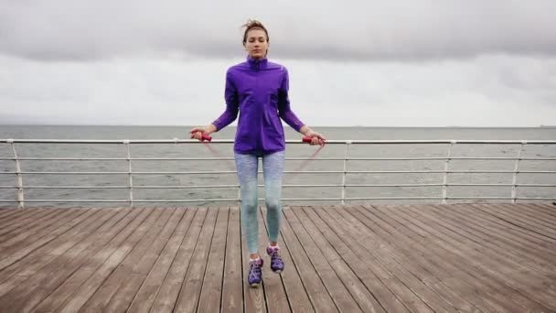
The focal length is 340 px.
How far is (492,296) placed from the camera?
7.43 feet

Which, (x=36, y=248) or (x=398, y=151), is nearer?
(x=36, y=248)

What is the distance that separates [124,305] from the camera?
6.89 ft

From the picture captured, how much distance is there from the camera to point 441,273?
8.68 feet

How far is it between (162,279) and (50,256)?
1.16m

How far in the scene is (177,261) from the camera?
9.28ft

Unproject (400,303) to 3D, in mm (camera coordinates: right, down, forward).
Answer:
(789, 941, 2164)

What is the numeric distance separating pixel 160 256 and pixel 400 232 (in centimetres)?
250

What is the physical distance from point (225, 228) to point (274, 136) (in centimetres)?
181

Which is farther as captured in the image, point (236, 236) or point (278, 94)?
point (236, 236)

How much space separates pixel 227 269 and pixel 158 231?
1346mm

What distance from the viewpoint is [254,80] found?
2250 millimetres

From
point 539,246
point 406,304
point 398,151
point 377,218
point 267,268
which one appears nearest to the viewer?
point 406,304

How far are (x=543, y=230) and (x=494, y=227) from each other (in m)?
0.51

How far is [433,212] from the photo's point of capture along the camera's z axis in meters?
4.60

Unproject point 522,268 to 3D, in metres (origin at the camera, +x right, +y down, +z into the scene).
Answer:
(1.99, 0.91, 2.75)

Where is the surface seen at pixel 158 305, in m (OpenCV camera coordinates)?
(-0.75, 0.93, 2.11)

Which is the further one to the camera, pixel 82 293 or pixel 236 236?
pixel 236 236

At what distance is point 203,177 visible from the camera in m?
24.5

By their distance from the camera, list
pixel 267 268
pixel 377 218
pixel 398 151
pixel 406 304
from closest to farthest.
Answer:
pixel 406 304 < pixel 267 268 < pixel 377 218 < pixel 398 151

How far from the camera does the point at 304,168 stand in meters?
27.8

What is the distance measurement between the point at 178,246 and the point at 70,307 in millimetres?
1180

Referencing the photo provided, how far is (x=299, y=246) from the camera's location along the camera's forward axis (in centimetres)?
322
